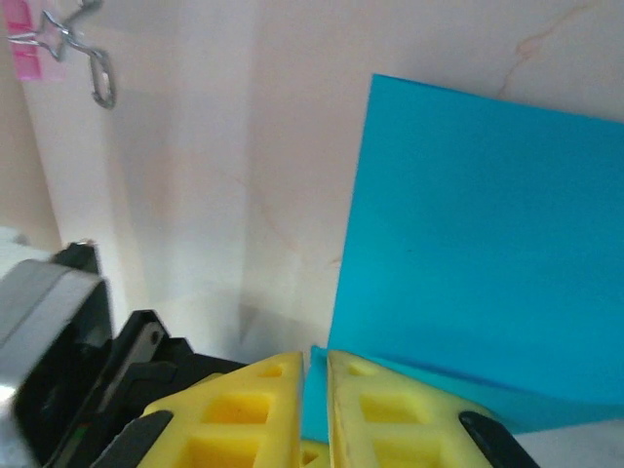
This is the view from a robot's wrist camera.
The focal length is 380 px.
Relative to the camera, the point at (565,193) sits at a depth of 74 millimeters.
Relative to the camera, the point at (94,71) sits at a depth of 290 millimeters.
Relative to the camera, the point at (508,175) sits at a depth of 80 millimeters.
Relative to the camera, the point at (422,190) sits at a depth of 94 millimeters.
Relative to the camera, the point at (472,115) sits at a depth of 83 millimeters.
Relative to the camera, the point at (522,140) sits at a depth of 78 millimeters.
